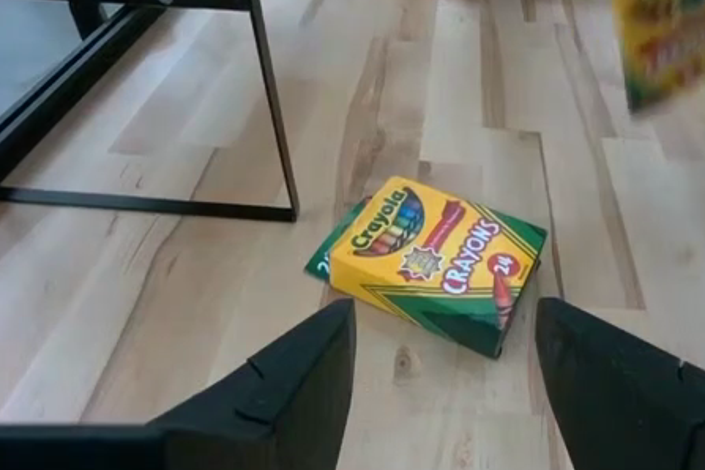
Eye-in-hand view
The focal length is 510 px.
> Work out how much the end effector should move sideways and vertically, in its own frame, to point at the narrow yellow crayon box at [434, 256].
right by 0.6 cm, then down by 4.9 cm
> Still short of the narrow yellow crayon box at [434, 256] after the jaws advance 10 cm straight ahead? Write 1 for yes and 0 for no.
1
